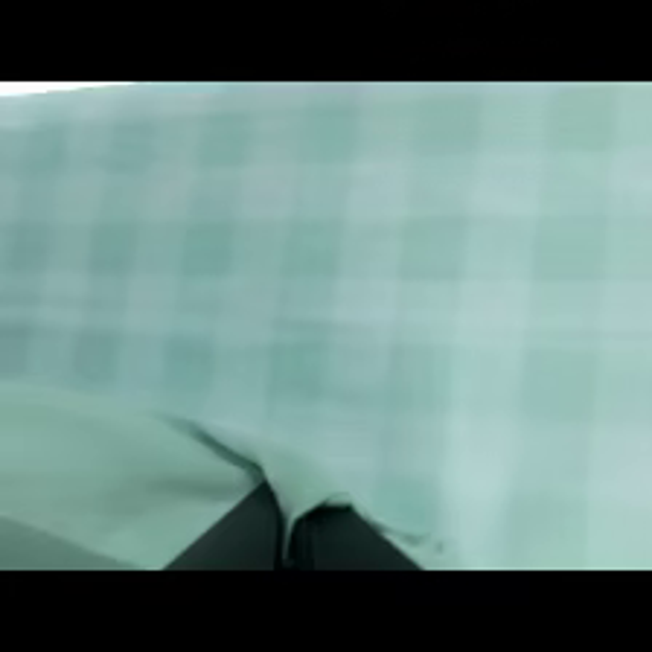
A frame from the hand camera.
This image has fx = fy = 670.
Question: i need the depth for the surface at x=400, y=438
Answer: About 40.8 centimetres.

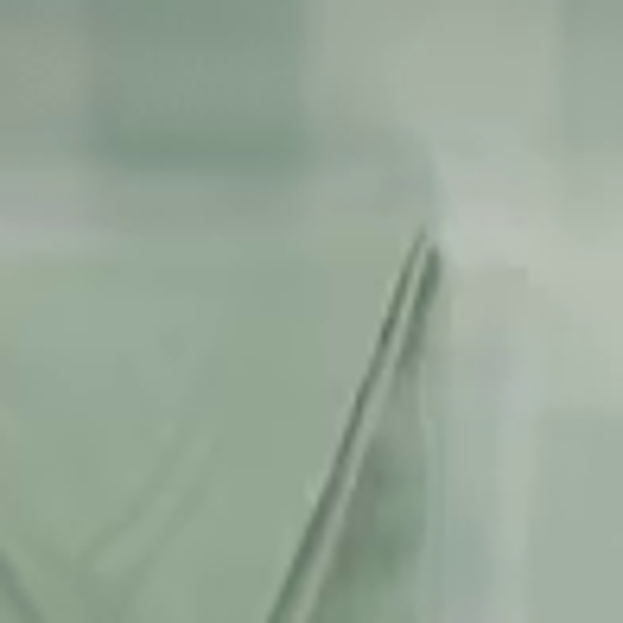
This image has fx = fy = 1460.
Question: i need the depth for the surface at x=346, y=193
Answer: About 24.9 centimetres.

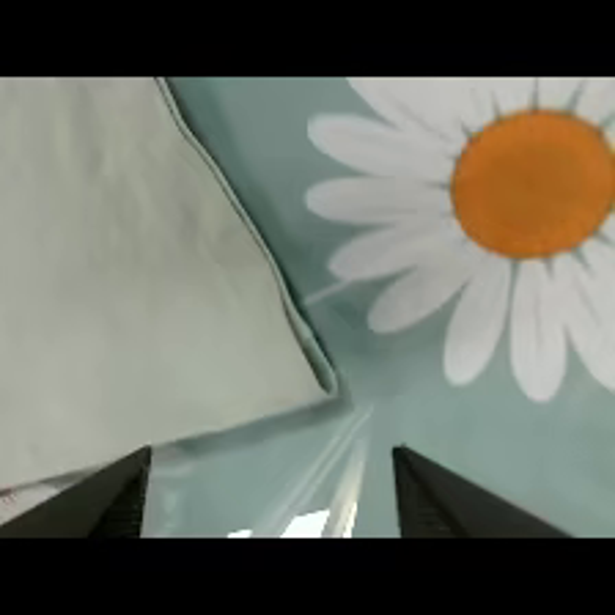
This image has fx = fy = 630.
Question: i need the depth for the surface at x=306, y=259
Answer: About 20.0 centimetres.

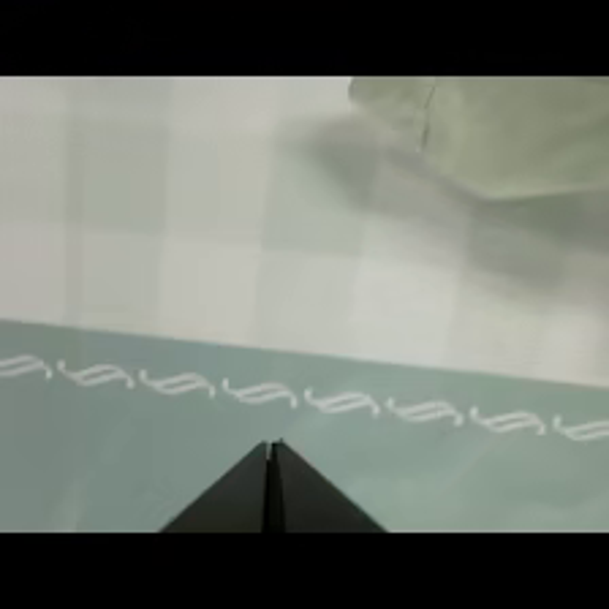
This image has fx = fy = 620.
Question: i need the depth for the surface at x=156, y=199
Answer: About 24.8 centimetres.

